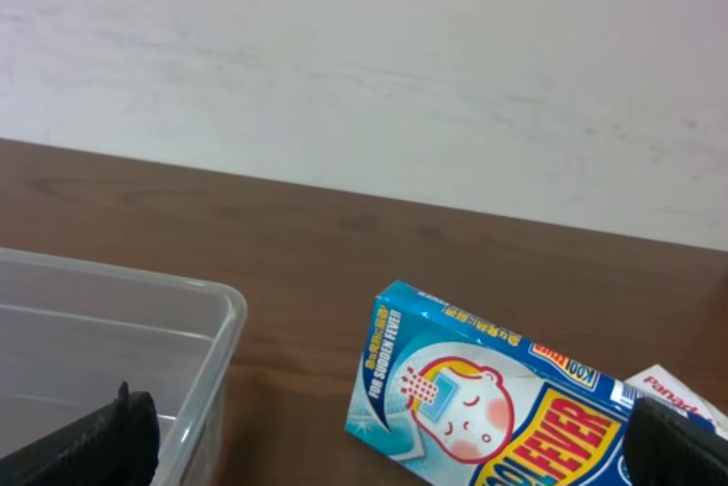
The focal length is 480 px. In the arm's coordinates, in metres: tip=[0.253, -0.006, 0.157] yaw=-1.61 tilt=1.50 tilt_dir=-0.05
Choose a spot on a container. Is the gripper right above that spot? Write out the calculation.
Container: pixel (51, 327)
Spot straight below the gripper: below the image
Error right in the image ≈ -0.171 m
Error up in the image ≈ 0.135 m
Image right, in the arm's axes = (cos(yaw), sin(yaw)) = (cos(-1.61), sin(-1.61)) = (-0.039, -0.999)
Image up, in the arm's axes = (-sin(yaw), cos(yaw)) = (0.999, -0.039)
Move = error right × image right + error up × image up = -0.171 × (-0.039, -0.999) + 0.135 × (0.999, -0.039) = (0.142, 0.166) m
Target = tip + move = (0.253, -0.006) + (0.142, 0.166) = (0.395, 0.160) m
Distance to move = √(0.142² + 0.166²) = 0.218 m
Lined up (within 0.02 m)? 0.218 ≥ 0.02, so no
